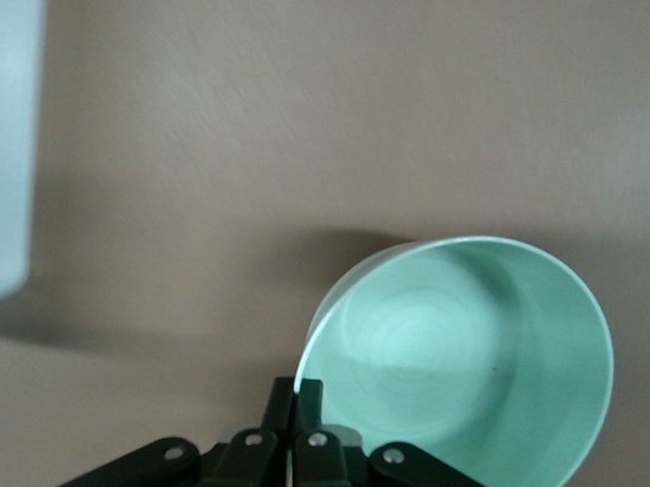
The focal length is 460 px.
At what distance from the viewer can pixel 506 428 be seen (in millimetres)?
190

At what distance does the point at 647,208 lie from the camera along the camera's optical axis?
0.655ft

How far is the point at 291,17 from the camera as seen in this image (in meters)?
0.192

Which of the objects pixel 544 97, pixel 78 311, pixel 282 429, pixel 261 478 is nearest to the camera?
pixel 261 478

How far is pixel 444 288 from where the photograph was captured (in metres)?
0.199

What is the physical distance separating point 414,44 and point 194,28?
0.093 metres

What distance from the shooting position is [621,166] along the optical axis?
19.7 cm

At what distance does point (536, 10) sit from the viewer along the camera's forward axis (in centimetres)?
18.9

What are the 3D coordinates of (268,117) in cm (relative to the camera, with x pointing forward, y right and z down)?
(19.8, -2.4, -5.4)

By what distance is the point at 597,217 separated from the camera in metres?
0.201

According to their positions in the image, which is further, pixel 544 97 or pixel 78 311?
pixel 78 311

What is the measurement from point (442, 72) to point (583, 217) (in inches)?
3.50

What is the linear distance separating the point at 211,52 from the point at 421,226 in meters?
0.118

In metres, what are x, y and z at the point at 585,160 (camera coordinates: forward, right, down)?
(0.197, 0.113, -0.036)

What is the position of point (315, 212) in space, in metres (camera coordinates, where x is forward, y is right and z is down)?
(0.204, -0.004, -0.014)

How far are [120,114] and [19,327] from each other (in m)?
0.113

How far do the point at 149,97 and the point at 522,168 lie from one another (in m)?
0.165

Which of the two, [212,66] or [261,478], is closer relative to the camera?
[261,478]

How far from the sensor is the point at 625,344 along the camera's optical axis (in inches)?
8.25

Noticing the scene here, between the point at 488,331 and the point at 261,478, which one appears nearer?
the point at 261,478

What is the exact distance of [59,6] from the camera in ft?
0.635

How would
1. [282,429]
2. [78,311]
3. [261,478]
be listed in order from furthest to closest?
1. [78,311]
2. [282,429]
3. [261,478]

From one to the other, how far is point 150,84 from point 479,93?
141 millimetres
